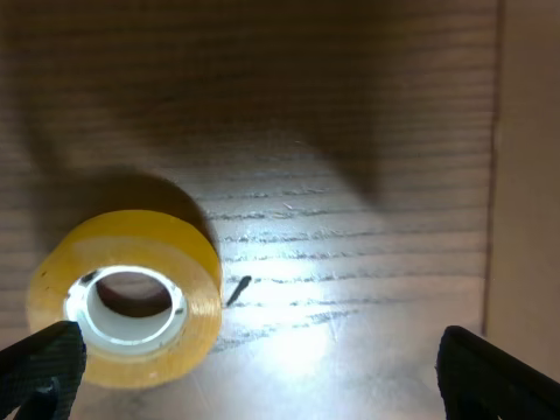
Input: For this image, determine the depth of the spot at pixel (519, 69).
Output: Roughly 11.7 cm.
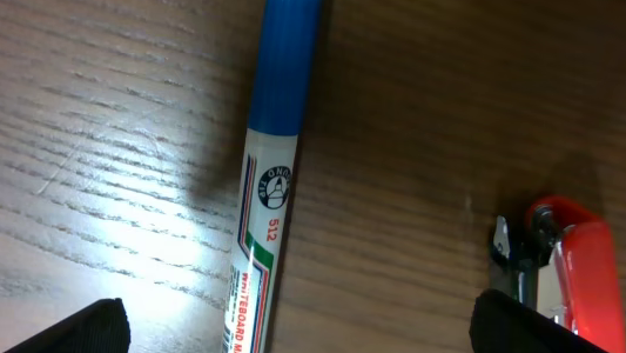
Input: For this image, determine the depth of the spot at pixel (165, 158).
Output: Roughly 11.9 cm.
